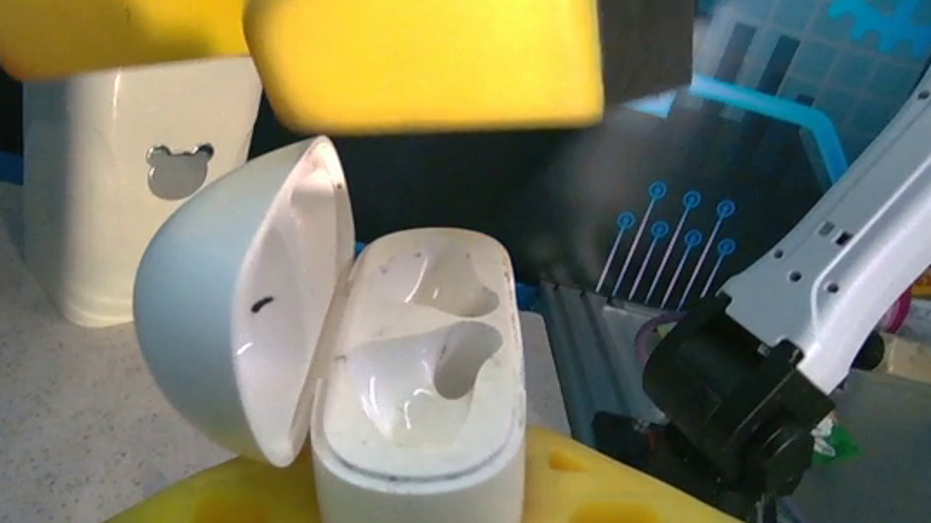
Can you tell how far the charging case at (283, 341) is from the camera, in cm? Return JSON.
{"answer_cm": 6.8}
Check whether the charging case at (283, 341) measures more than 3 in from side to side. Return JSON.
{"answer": false}
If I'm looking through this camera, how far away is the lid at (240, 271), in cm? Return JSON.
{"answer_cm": 6.0}
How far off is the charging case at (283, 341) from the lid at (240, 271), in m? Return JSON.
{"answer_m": 0.011}
